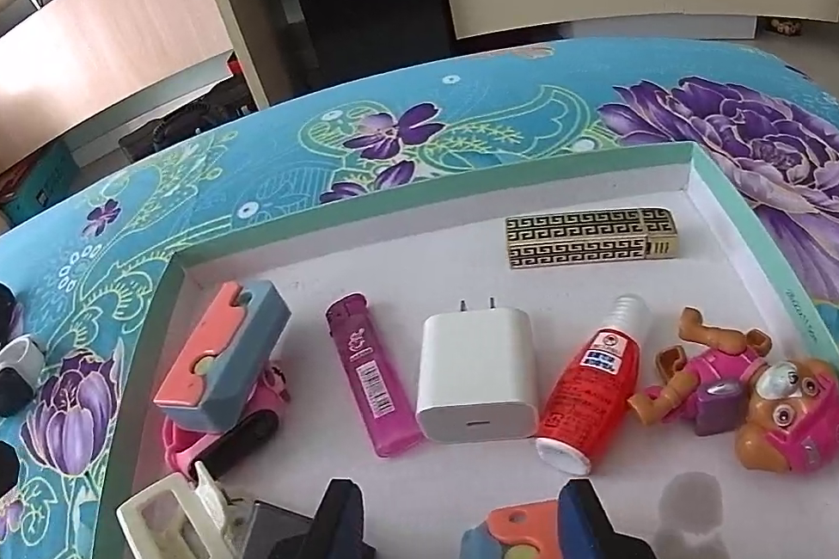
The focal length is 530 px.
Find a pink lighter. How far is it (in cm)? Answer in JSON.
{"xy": [388, 417], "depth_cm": 19.8}
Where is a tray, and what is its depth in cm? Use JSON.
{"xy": [785, 549], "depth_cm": 15.0}
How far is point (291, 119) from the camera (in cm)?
36.5
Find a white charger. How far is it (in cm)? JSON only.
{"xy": [480, 393], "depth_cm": 17.8}
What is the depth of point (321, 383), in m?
0.225
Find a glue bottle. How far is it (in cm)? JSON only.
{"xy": [584, 409], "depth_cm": 17.4}
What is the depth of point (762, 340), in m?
0.181
